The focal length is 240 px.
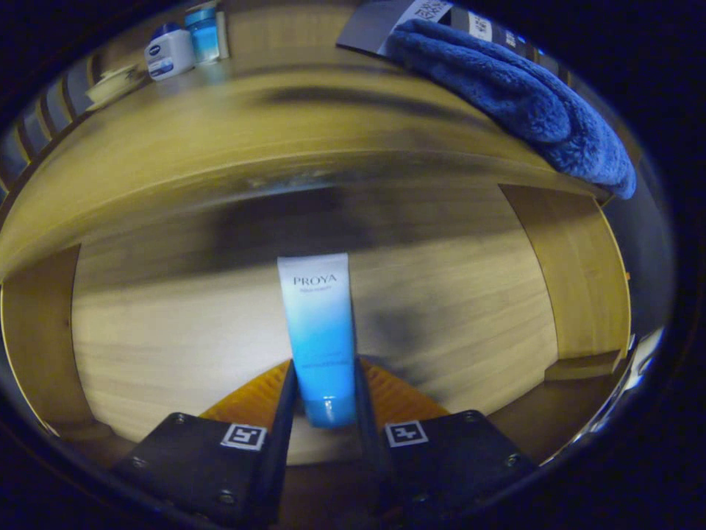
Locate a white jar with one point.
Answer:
(168, 51)

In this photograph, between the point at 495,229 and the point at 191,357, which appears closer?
the point at 191,357

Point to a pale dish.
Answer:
(115, 82)

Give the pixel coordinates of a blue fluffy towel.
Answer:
(526, 95)

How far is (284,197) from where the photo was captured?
174 mm

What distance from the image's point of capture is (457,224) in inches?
7.43

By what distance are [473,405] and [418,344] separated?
8.1 cm

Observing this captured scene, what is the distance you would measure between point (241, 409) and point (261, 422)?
0.55 inches

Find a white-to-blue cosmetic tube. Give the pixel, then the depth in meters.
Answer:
(318, 331), 0.119 meters

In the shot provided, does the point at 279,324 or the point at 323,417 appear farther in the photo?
the point at 279,324

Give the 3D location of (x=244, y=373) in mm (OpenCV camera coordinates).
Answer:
(-67, 79, 127)

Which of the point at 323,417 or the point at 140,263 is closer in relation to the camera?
the point at 323,417

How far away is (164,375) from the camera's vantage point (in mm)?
113

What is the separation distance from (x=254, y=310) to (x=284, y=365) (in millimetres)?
45

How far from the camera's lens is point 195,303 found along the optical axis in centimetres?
13.7

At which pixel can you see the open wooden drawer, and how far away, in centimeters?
(180,331), 12.8 centimeters

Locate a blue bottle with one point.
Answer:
[204, 34]

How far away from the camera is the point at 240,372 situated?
0.13 m

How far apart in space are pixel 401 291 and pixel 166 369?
0.590 ft

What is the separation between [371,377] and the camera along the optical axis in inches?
4.54

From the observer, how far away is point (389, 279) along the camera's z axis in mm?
163

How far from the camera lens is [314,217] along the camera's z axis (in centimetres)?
17.1

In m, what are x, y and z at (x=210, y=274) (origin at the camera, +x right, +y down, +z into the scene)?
(-0.097, 0.007, 0.145)
